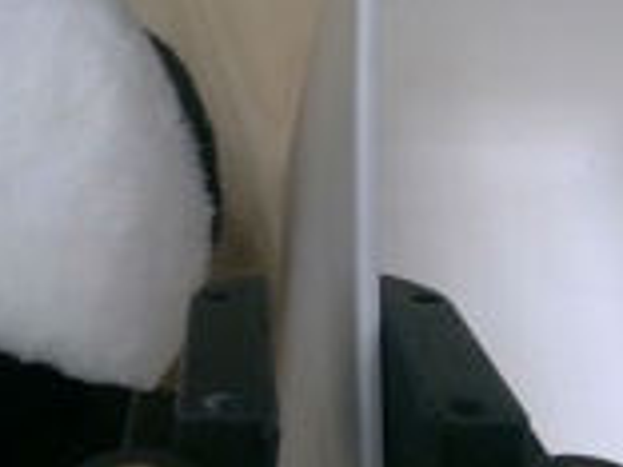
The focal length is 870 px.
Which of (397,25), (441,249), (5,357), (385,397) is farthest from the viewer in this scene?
(441,249)

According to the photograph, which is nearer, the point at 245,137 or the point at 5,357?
the point at 5,357

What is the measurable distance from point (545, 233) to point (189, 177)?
135 mm

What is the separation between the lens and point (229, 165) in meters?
0.256

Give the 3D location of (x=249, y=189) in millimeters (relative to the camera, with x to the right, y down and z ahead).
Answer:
(-19, -13, 254)

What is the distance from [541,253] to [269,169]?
81 millimetres

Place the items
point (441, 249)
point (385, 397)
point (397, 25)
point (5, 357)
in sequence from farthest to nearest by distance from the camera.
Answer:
point (441, 249) > point (397, 25) > point (5, 357) > point (385, 397)

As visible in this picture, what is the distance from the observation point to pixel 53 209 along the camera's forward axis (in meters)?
0.123

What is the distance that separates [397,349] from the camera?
86mm

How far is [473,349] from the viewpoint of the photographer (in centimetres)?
8.6

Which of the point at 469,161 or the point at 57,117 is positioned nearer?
the point at 57,117

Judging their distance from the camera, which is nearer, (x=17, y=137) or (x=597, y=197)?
(x=17, y=137)

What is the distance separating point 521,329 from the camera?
24.3cm

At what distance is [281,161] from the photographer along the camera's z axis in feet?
0.850

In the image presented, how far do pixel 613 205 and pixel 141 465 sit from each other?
8.46 inches

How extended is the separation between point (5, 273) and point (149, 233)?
0.087 ft

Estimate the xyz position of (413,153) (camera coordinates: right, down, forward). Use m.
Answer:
(0.029, -0.023, 0.258)

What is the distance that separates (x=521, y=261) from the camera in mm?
250

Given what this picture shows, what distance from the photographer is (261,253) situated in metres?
0.247

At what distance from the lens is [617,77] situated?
0.249m

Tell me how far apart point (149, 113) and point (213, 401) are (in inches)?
2.97

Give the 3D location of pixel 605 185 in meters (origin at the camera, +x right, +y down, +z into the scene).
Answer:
(0.083, -0.013, 0.260)

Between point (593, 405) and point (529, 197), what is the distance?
0.061 metres
